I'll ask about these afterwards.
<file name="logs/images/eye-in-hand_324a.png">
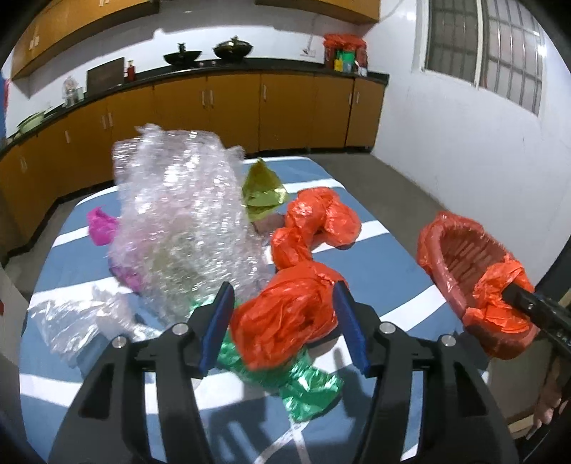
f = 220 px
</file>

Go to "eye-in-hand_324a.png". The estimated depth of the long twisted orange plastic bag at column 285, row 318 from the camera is 0.115 m.
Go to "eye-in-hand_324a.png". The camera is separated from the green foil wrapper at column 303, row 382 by 0.118 m.
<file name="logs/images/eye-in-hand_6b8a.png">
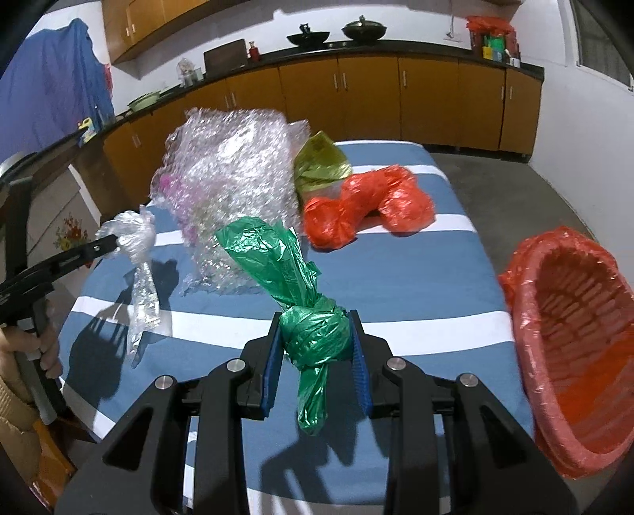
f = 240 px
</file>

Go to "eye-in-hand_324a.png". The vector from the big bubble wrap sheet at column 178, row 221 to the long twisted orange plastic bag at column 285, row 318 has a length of 0.118 m.
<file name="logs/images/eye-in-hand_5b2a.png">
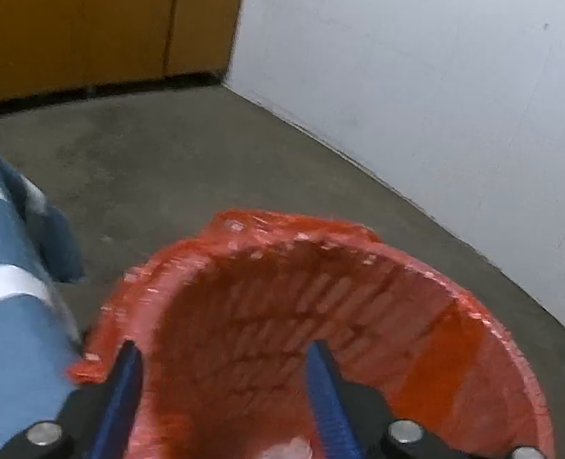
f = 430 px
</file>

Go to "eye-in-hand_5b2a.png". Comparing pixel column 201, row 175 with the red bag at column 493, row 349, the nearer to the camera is the red bag at column 493, row 349.
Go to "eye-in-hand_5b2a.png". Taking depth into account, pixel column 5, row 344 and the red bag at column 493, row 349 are 0.328 m apart.
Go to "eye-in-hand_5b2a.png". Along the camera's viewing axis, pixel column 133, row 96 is 1.776 m out.
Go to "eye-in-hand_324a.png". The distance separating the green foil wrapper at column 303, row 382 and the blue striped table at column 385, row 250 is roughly 0.203 m.
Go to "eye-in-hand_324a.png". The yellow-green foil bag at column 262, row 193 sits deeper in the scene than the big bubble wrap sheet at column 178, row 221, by 0.096 m.
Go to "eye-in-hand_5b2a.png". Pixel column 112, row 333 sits 0.210 m from the camera.
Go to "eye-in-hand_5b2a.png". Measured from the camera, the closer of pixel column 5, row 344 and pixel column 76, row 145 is pixel column 5, row 344.
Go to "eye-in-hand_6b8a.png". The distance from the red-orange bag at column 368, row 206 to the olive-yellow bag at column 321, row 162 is 0.077 m.
